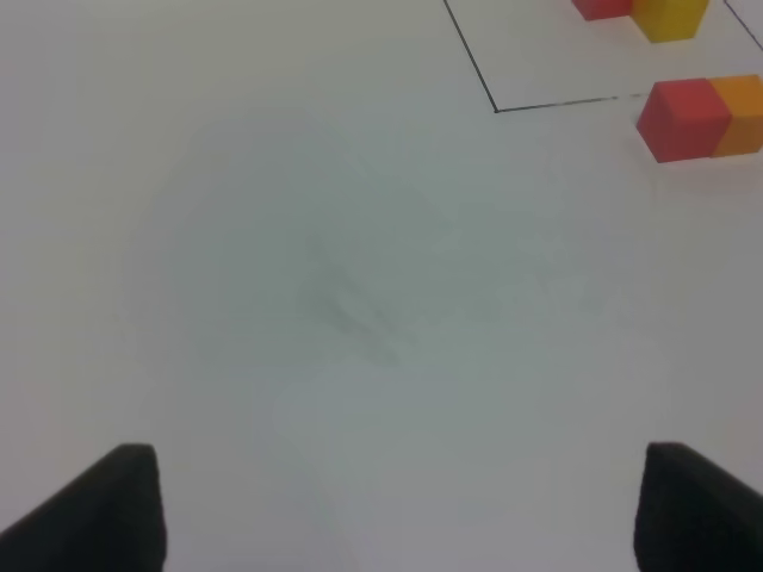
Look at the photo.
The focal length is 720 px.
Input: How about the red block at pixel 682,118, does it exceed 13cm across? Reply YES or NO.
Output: NO
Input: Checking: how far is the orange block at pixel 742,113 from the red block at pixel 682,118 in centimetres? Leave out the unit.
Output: 3.3
